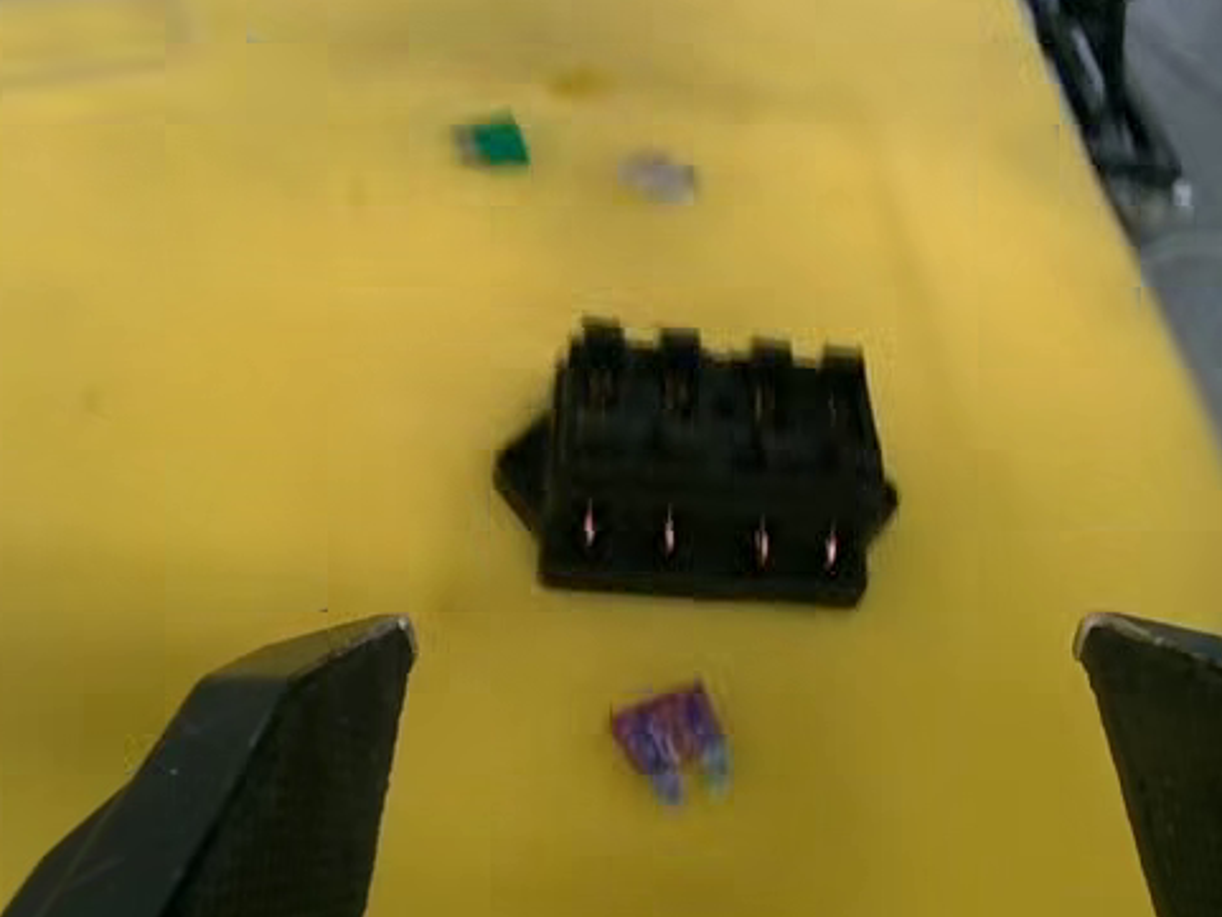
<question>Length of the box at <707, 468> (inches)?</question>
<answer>3.0 in end to end.</answer>
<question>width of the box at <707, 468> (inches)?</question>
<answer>Close to 2.0 in.</answer>
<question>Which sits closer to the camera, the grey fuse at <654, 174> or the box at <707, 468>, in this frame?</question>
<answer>Pretty sure it's the box.</answer>
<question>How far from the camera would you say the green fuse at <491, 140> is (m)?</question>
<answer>I'd say 0.274 m.</answer>
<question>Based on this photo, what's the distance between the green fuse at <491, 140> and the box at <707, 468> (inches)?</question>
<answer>Around 5.5 in.</answer>
